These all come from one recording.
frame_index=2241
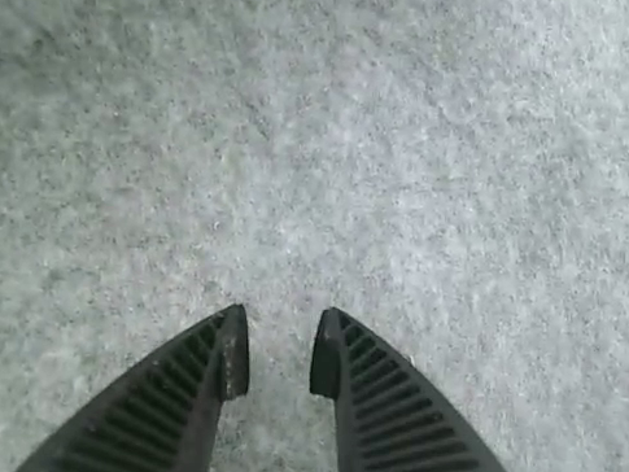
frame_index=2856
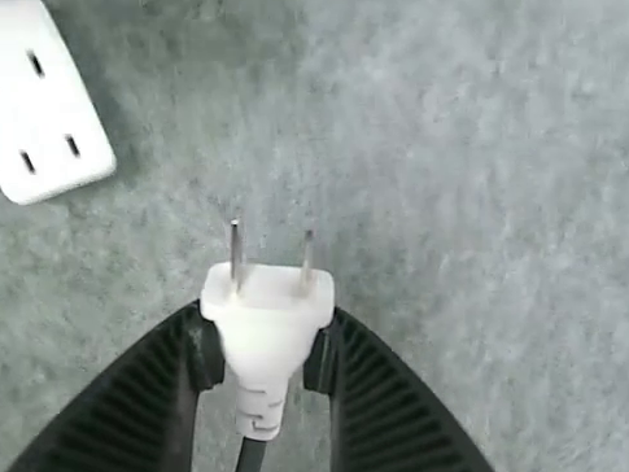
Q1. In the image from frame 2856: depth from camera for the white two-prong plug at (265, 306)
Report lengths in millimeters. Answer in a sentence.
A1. The camera sees the white two-prong plug at (265, 306) at a depth of 109mm.

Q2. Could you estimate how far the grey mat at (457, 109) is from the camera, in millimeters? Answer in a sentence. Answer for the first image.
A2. The photo places the grey mat at (457, 109) at a depth of 242mm.

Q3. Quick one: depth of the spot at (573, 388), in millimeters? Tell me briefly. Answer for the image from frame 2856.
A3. The depth of the spot at (573, 388) is 280mm.

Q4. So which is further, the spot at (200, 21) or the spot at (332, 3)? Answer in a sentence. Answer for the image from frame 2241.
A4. Of the spot at (200, 21) and the spot at (332, 3), the more remote from the camera is the spot at (332, 3).

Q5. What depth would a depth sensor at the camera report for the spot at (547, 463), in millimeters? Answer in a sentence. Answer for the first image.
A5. The spot at (547, 463) has a depth from the camera of 222mm.

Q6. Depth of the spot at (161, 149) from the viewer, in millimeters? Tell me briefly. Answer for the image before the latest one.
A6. The spot at (161, 149) is at a depth of 171mm.

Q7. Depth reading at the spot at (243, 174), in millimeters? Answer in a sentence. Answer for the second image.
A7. The camera sees the spot at (243, 174) at a depth of 198mm.

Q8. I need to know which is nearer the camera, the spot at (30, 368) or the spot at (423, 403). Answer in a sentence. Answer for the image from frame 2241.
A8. Comparing how far the spot at (30, 368) and the spot at (423, 403) are from the camera, the nearer is the spot at (423, 403).

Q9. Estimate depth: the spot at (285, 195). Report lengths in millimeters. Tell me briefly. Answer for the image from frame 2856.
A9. The spot at (285, 195) lies at roughly 205mm from the camera.

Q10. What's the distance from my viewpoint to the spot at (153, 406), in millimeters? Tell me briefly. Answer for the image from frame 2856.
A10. The spot at (153, 406) lies at roughly 95mm from the camera.

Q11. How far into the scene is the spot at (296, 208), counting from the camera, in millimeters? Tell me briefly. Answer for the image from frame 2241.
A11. Measured from the camera, the spot at (296, 208) is 191mm away.

